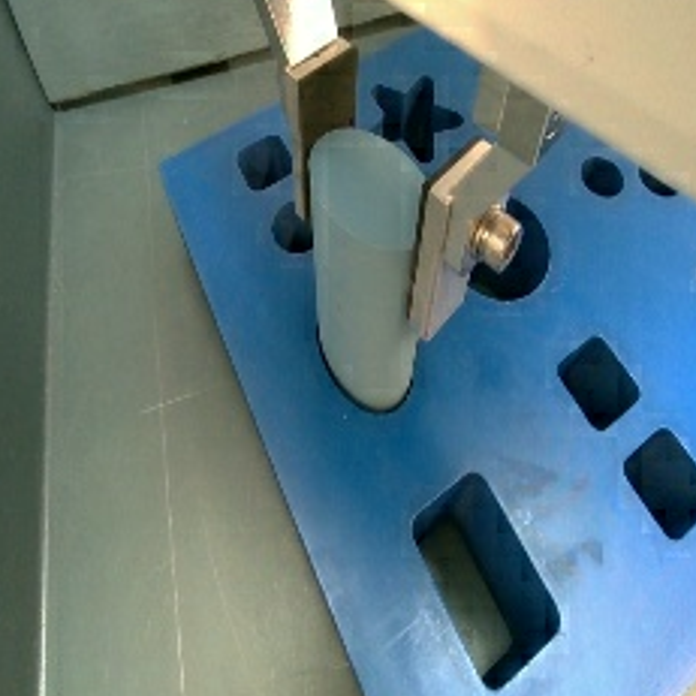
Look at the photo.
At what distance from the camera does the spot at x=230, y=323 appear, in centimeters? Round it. Seen from the camera, the spot at x=230, y=323 lies at a depth of 18 centimeters.
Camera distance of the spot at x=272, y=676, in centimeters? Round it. The spot at x=272, y=676 lies at roughly 18 centimeters from the camera.
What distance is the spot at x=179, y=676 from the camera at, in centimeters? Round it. The spot at x=179, y=676 lies at roughly 18 centimeters from the camera.
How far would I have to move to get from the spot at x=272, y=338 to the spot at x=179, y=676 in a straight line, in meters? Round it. Measured in 3D, the distance from the spot at x=272, y=338 to the spot at x=179, y=676 is 0.11 meters.
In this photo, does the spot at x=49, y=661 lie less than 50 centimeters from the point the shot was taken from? Yes
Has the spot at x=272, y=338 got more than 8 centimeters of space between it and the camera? Yes
